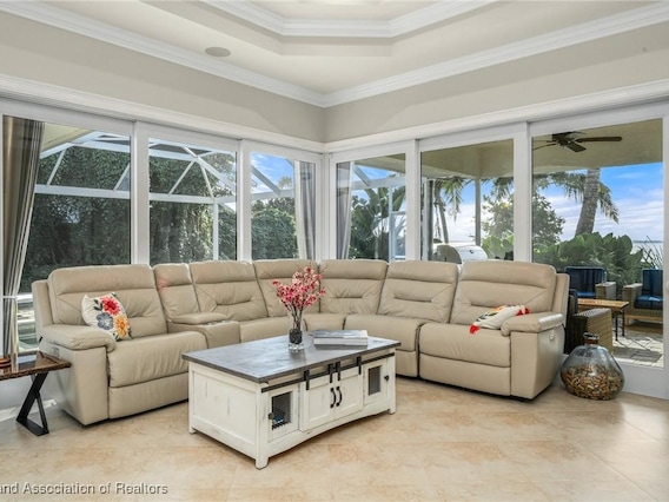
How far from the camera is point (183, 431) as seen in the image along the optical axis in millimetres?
2887

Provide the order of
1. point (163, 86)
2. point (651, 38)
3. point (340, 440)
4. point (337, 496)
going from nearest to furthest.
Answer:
point (337, 496), point (340, 440), point (651, 38), point (163, 86)

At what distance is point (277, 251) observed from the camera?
5.35 metres

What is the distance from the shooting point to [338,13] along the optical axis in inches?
150

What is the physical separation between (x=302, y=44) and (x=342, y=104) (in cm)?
138

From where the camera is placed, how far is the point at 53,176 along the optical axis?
3.63m

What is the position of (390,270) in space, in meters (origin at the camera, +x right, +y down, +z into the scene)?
(0.57, 0.20, 4.82)

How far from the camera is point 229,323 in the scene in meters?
3.70

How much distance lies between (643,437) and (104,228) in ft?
13.6

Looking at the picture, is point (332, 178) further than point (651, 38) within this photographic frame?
Yes

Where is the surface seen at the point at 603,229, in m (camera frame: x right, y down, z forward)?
(2.21, -0.18, 3.91)

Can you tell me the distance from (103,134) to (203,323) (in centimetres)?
180

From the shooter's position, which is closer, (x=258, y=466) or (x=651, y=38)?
(x=258, y=466)

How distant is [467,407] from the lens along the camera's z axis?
3.36 metres

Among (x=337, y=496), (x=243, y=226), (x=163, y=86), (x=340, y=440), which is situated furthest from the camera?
(x=243, y=226)

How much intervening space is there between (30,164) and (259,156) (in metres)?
2.21

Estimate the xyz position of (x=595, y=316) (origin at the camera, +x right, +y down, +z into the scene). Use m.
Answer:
(2.18, 0.55, 3.97)

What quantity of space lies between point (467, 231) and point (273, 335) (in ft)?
7.05

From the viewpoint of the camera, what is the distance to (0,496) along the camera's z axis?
216 centimetres

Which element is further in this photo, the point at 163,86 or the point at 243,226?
the point at 243,226

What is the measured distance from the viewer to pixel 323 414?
9.03 feet

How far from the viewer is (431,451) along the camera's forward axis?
8.58 feet

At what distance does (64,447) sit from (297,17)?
3531 mm
